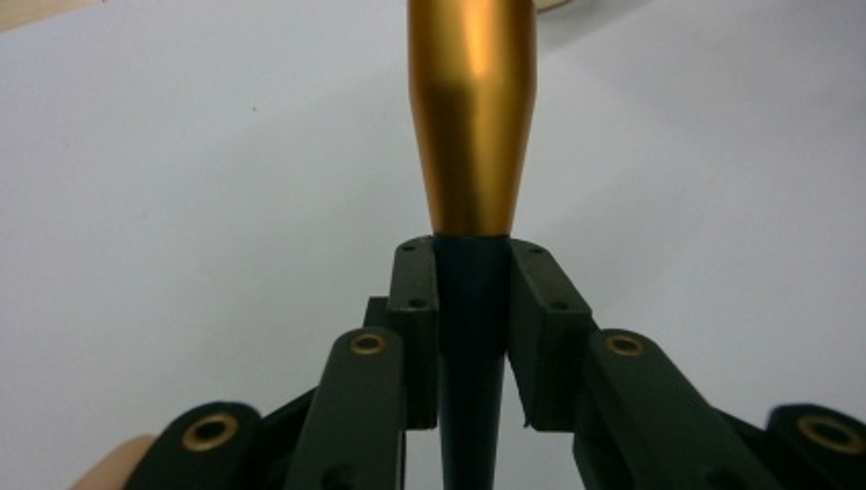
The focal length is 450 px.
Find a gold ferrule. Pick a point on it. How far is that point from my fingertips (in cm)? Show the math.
Where the fingertips would meet: pixel (470, 274), depth ≈ 11.4 cm
Gold ferrule: pixel (470, 35), depth ≈ 7.1 cm
Forward = object depth − fingertip depth = 7.1 − 11.4 = -4.3 cm
Right of the fingertips ≈ -0.3 cm
Down from the fingertips ≈ -4.1 cm
Straight-line distance = √(forward² + right² + down²) = √((-4.3)² + (-0.3)² + (-4.1)²) = 5.9 cm
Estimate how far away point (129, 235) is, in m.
0.22
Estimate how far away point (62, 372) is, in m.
0.18
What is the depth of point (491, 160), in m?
0.08
